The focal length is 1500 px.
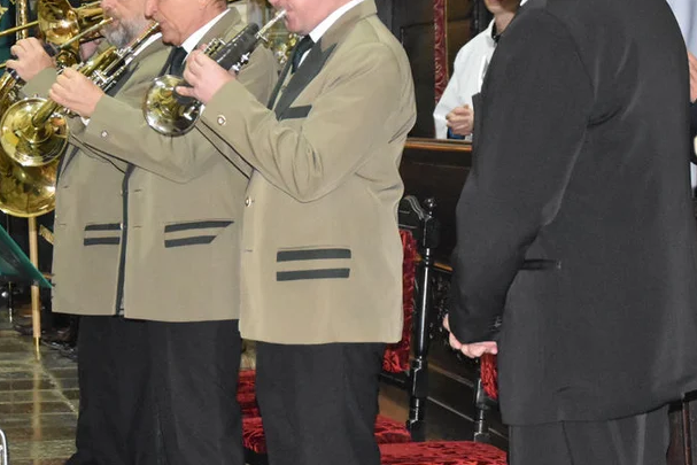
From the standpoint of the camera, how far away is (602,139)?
2.82 meters

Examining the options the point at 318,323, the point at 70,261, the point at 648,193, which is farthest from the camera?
the point at 70,261

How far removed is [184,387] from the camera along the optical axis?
4026mm

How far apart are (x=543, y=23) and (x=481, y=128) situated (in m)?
0.23

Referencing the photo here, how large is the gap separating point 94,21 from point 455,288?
11.2 ft

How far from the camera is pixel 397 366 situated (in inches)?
167

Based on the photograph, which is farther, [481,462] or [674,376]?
[481,462]

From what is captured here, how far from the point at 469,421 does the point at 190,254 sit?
1.34m

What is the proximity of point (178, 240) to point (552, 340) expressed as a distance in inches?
58.5

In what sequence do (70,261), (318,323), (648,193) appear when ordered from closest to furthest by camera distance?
1. (648,193)
2. (318,323)
3. (70,261)

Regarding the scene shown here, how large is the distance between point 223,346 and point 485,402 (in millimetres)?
754

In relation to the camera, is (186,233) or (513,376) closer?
(513,376)

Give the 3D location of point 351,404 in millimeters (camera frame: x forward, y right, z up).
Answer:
(3551, 8, -406)

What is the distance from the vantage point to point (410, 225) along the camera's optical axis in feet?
13.7

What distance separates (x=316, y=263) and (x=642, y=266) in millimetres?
924

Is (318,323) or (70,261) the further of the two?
(70,261)

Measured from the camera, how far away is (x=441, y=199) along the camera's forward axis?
503cm

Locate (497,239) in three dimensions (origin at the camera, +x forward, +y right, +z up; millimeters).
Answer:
(2787, 274, -12)

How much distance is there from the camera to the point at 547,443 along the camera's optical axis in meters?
2.88

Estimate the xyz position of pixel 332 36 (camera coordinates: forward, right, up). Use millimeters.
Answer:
(3608, -39, 473)

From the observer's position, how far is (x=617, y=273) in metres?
2.82

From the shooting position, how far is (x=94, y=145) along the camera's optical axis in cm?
407

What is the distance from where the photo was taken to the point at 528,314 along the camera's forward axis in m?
2.86
